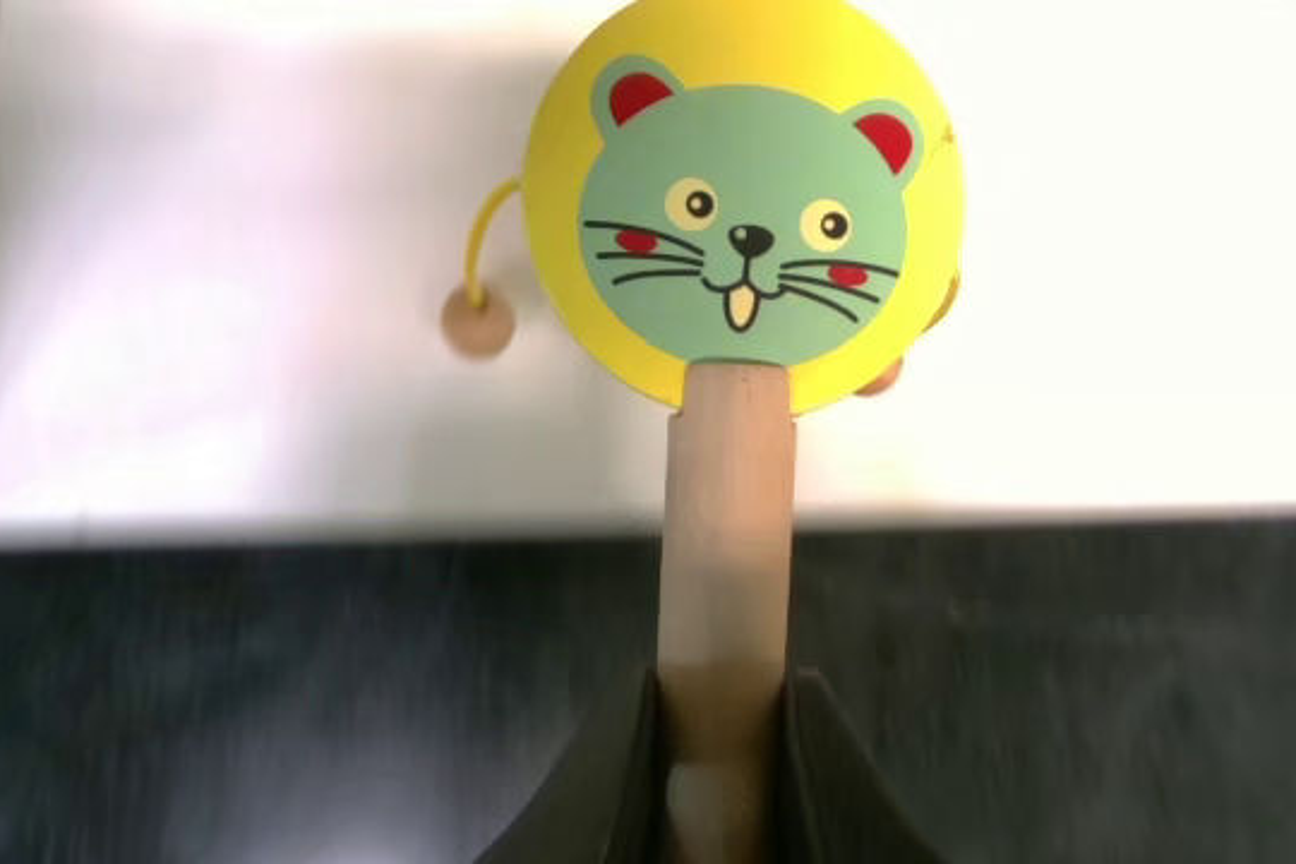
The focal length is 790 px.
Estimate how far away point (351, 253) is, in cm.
13.2
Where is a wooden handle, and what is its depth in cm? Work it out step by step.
Position in the image: (726, 577)
Endpoints: (661, 611), (786, 617)
Apparent size = √((786 - 661)² + (617 - 611)²) = 125 px
Physical size ≈ 1.4 cm
Depth = focal length · physical size / apparent size = 790 · 1.4 / 125 = 8.8 cm
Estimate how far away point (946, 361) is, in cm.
16.1
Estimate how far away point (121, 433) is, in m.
0.118
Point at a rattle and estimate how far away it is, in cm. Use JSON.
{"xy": [740, 181], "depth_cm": 8.2}
